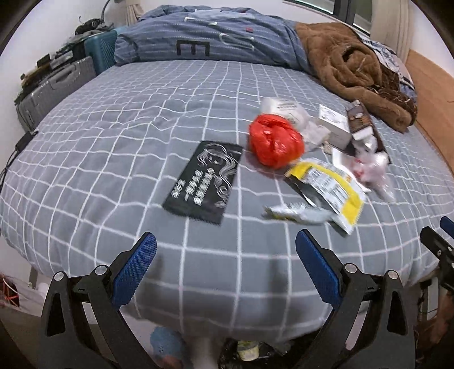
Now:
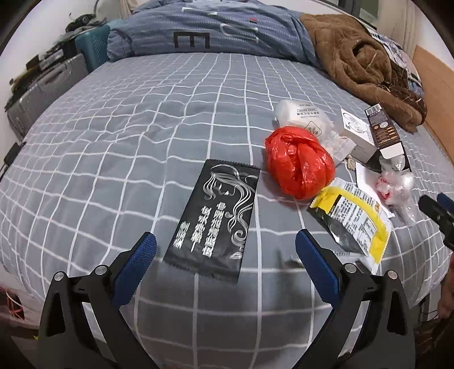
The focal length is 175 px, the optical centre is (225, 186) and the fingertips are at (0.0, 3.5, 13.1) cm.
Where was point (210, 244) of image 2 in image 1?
[200, 196]
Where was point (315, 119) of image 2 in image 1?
[292, 111]
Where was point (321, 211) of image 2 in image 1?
[294, 178]
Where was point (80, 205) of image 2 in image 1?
[94, 173]
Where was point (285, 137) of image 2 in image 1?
[262, 121]
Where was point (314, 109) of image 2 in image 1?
[292, 104]
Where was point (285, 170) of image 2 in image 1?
[261, 144]
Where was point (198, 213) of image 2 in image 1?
[192, 174]
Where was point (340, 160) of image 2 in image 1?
[317, 145]
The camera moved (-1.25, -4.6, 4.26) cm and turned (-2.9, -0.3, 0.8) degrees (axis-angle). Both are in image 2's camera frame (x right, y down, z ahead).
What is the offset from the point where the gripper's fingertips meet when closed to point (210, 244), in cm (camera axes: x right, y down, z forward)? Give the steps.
In image 1: (200, 196)
Lens distortion: small
Without the rotation = (200, 196) rotated by (2.9, 0.3, -0.8) degrees = (201, 187)
Disparity in y = 187 - 244 = -57 px
Pixels from centre = 187 - 186 = 1 px
Depth = (focal length · move down - pixels from centre · move ahead) / disparity = (175 · (-4.6) - 1 · 4.26) / (-57) = (-805 - 4.26) / (-57) = -809.26 / (-57) = 14.2 cm
Right of the camera ≈ -1.3 cm
Down from the camera ≈ 4.9 cm
Offset = (right, down, depth) - fingertips = (-1.3, 4.9, 14.2) - (0.0, 3.5, 13.1) = (-1.3, 1.4, 1.1) cm
Would closing now pinch that exact spot? maybe
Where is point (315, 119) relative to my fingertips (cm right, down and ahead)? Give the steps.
In image 1: (292, 111)
Lens distortion: too large to triangulate
Depth ≈ 20.8 cm
Right of the camera ≈ 12.5 cm
Down from the camera ≈ -9.3 cm
Offset = (right, down, depth) - fingertips = (12.5, -9.3, 20.8) - (0.0, 3.5, 13.1) = (12.5, -12.8, 7.7) cm
Would closing now pinch that exact spot? no
